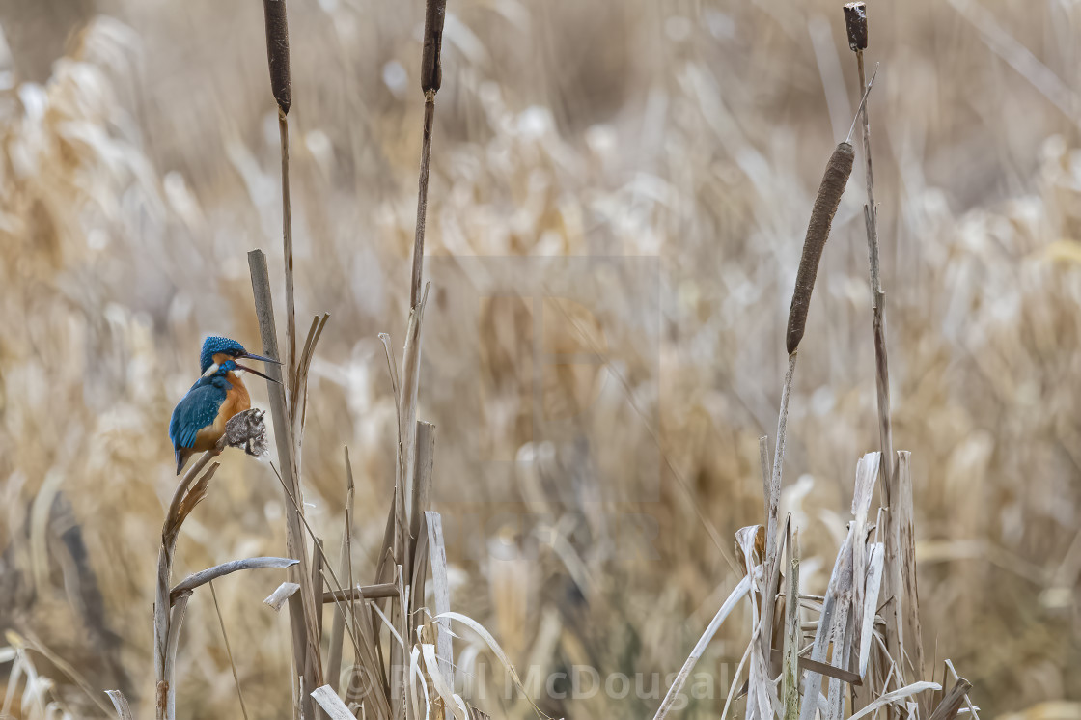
Operator: Quick question, how long is the brown cattail head located at column 817, row 240?
Robot: ~18.6 cm
Operator: need distance the blue bird located at column 212, row 398 to the brown cattail head located at column 817, row 240
Robot: ~53.4 cm
